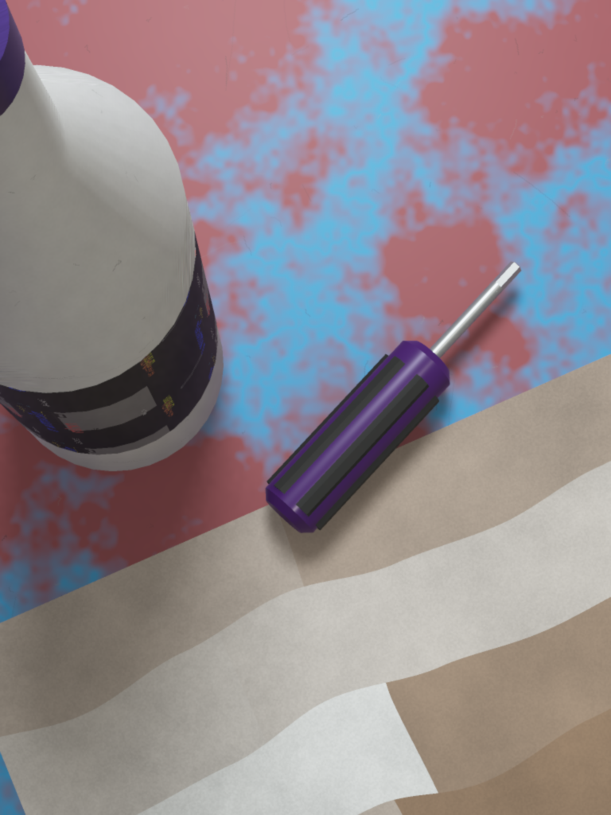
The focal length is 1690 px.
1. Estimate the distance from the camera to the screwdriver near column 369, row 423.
approx. 56.8 centimeters
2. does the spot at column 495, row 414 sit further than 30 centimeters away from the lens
yes
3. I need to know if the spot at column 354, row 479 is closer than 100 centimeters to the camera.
yes
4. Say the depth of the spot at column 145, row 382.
approx. 46.8 centimeters
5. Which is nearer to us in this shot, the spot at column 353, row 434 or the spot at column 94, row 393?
the spot at column 94, row 393
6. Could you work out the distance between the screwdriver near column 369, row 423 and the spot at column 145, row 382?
approx. 12.1 centimeters
